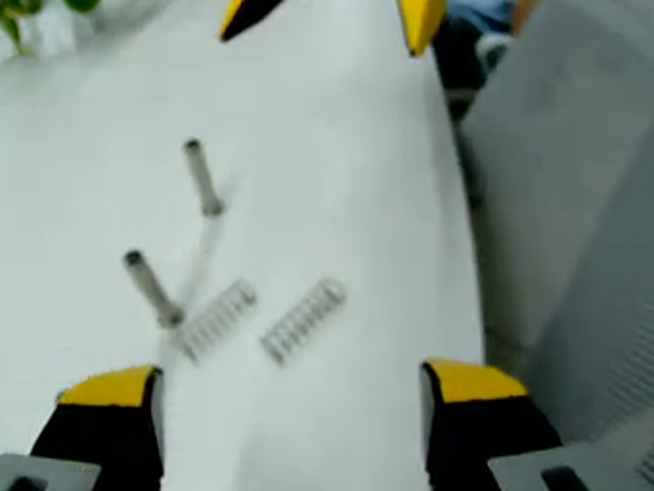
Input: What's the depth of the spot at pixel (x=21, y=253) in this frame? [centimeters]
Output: 25.2 cm
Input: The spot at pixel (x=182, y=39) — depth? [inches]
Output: 18.8 in
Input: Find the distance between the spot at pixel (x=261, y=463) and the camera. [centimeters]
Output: 17.3 cm
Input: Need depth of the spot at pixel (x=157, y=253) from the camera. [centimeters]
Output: 25.3 cm
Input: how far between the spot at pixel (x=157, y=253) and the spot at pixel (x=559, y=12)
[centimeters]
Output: 32.1 cm
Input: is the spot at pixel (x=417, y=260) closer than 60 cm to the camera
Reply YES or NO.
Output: YES
